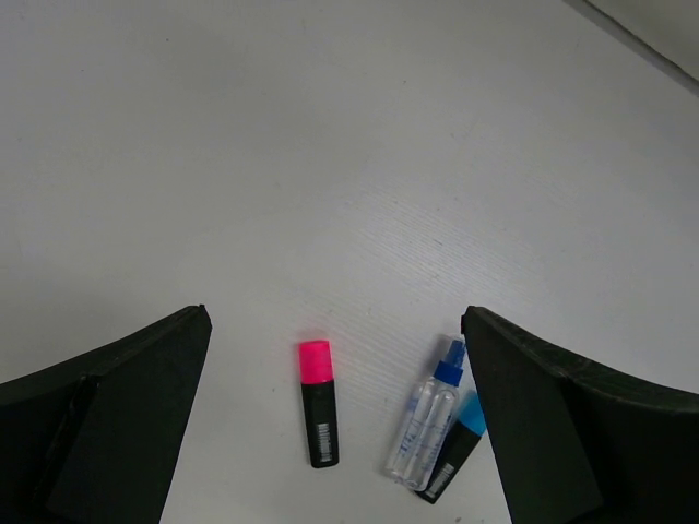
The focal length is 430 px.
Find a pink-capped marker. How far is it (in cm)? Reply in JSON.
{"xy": [314, 354], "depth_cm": 35.2}
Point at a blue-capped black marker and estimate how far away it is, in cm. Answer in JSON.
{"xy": [466, 431], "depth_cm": 37.6}
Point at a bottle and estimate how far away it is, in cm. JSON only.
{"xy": [413, 453], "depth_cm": 35.9}
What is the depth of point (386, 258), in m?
0.379
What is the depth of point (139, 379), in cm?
10.1
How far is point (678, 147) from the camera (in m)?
0.440
